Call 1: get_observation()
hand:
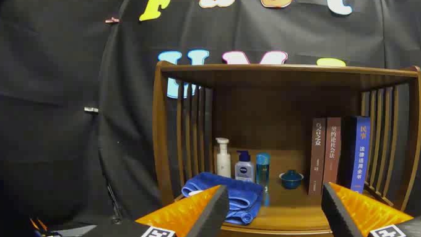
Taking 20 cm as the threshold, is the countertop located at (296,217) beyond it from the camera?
yep

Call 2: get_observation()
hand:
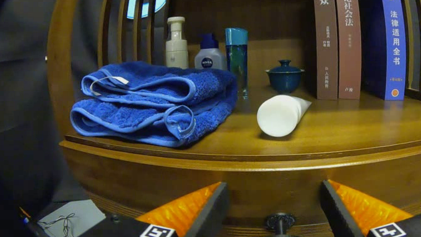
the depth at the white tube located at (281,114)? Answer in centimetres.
16.2 cm

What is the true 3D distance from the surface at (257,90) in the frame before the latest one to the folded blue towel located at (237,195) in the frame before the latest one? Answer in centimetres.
41.5 cm

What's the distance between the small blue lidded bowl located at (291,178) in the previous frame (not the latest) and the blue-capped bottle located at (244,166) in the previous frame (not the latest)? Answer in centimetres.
14.5 cm

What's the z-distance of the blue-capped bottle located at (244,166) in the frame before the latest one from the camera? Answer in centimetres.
59.8 cm

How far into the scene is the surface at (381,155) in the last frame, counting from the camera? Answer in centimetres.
10.9 cm

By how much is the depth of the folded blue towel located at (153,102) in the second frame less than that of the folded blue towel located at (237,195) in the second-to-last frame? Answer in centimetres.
25.4 cm

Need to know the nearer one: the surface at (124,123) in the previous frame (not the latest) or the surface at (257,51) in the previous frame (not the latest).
the surface at (257,51) in the previous frame (not the latest)

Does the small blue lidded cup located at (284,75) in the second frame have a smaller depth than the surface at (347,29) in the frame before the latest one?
yep

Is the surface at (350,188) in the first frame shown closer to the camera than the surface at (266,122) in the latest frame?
nope

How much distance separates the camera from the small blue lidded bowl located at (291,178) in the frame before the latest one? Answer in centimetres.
54.0 cm

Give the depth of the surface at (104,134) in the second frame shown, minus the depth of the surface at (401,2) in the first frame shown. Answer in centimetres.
-42.0 cm

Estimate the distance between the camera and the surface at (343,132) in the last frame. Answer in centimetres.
15.4 cm

